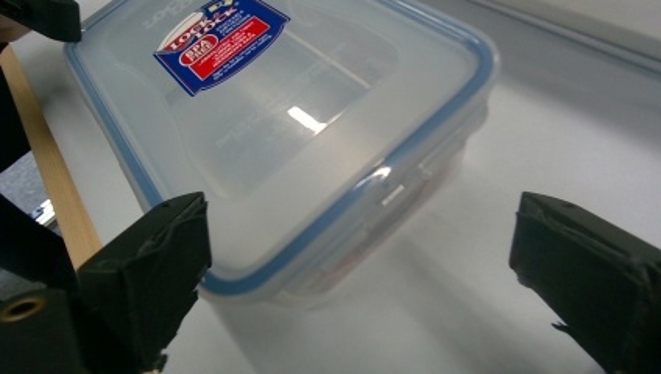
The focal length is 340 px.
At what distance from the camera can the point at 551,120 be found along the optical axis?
16.8 cm

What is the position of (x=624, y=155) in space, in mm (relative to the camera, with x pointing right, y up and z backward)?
(133, 14, -152)

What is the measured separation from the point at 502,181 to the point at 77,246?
24.4 cm

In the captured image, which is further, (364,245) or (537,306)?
(364,245)

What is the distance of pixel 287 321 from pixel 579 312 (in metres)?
0.117

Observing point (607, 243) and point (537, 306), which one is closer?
point (607, 243)

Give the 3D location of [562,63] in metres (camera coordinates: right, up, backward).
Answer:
(0.125, 0.066, -0.180)

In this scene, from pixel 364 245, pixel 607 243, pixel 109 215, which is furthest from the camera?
pixel 109 215

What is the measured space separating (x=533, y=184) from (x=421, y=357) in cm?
9.3

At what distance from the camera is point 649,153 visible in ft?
0.493

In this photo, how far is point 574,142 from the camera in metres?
0.160

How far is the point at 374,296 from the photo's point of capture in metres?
0.151

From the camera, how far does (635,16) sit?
0.540 feet

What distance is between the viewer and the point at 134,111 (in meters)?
0.151

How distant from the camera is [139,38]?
16.8 centimetres

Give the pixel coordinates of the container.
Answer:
(281, 109)

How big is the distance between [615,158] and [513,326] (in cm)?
9.1

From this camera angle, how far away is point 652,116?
6.17 inches
